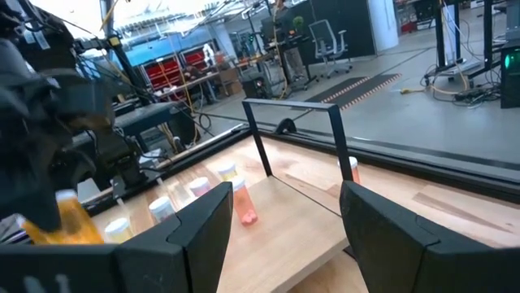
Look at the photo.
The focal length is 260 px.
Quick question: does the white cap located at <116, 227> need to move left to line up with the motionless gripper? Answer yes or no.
No.

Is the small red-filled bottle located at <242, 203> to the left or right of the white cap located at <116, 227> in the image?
Right.

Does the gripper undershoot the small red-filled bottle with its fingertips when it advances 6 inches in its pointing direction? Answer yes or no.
Yes.

